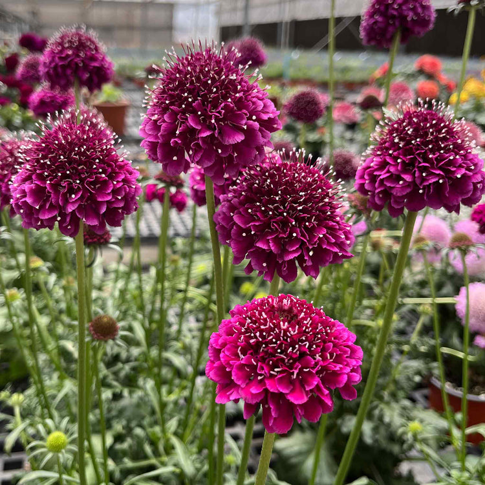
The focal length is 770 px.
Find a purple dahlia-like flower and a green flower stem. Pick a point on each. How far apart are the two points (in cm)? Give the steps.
Purple dahlia-like flower: pixel (283, 361), depth ≈ 31.2 cm
Green flower stem: pixel (465, 366), depth ≈ 44.5 cm
Difference across the image ≈ 11.5 cm
Depth difference = 44.5 - 31.2 = 13.3 cm
Distance = √(difference across the image² + depth difference²) = √(11.5² + 13.3²) = 17.6 cm
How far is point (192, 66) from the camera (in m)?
0.35
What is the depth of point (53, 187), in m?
0.35
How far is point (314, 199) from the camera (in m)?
0.36
